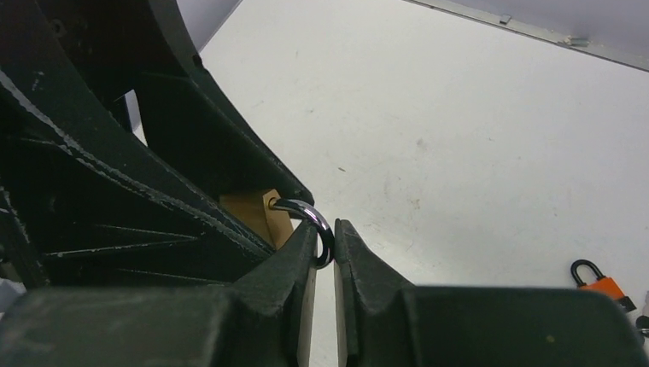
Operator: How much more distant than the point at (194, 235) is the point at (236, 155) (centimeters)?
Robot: Approximately 4 centimeters.
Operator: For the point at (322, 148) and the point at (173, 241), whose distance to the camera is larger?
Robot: I think the point at (322, 148).
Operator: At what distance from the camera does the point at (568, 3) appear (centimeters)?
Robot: 56 centimeters.
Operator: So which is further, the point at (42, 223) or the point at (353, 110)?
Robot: The point at (353, 110) is deeper.
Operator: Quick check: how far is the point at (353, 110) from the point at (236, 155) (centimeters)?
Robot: Somewhere around 48 centimeters.
